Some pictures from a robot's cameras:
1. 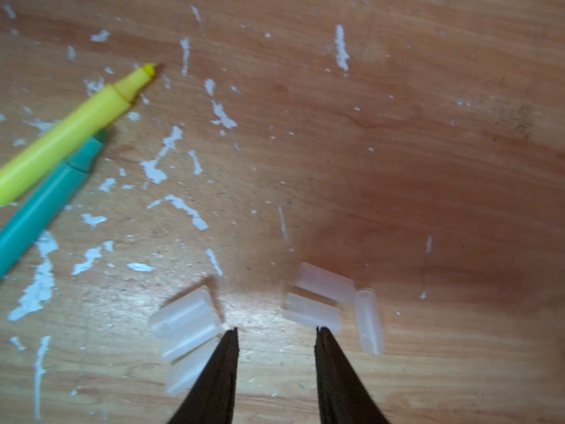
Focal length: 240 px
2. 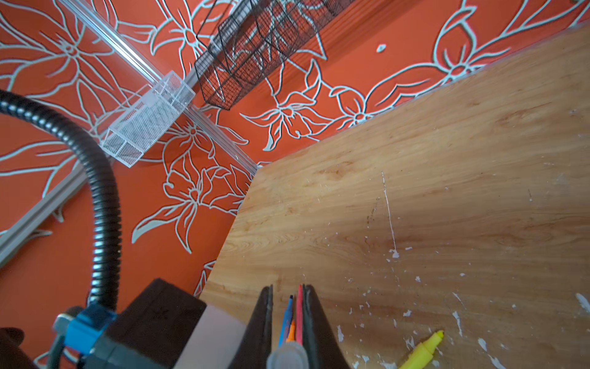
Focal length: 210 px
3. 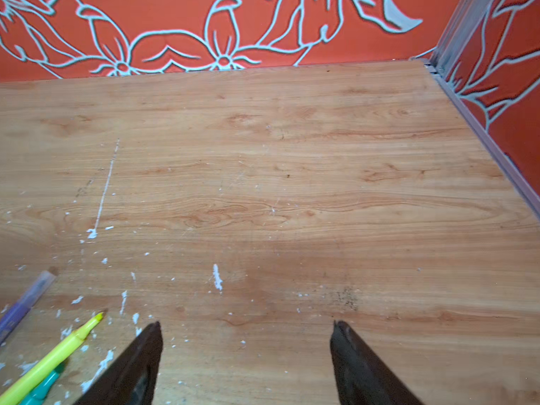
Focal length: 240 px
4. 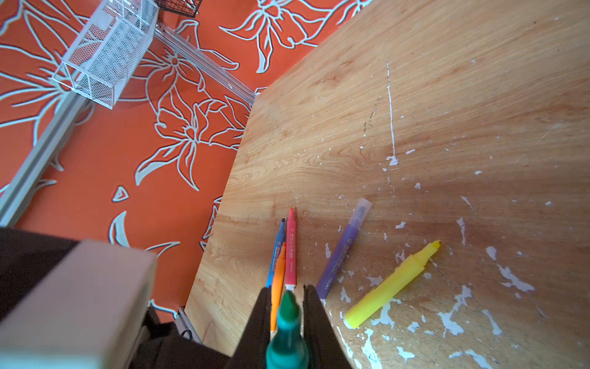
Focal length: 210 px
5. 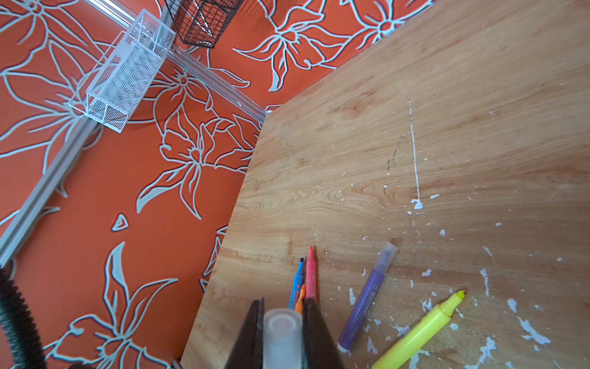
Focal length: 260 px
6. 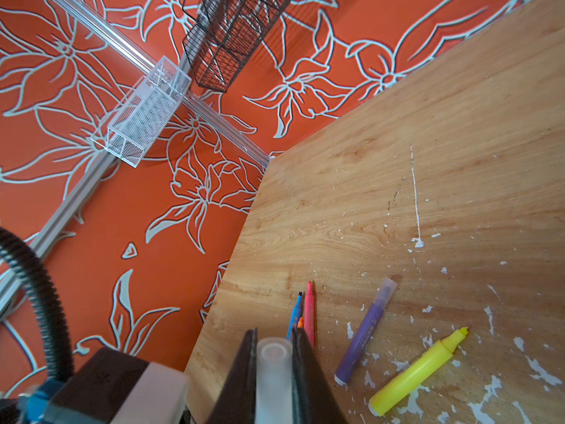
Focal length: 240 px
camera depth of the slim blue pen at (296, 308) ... 404 mm
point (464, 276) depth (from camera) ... 256 mm
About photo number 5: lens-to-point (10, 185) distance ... 511 mm
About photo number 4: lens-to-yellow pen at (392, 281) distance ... 199 mm
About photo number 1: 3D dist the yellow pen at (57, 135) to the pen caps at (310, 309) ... 182 mm
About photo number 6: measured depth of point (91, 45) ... 644 mm
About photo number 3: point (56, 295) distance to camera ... 243 mm
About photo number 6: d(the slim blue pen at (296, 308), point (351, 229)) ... 156 mm
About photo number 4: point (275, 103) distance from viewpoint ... 629 mm
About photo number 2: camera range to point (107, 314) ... 81 mm
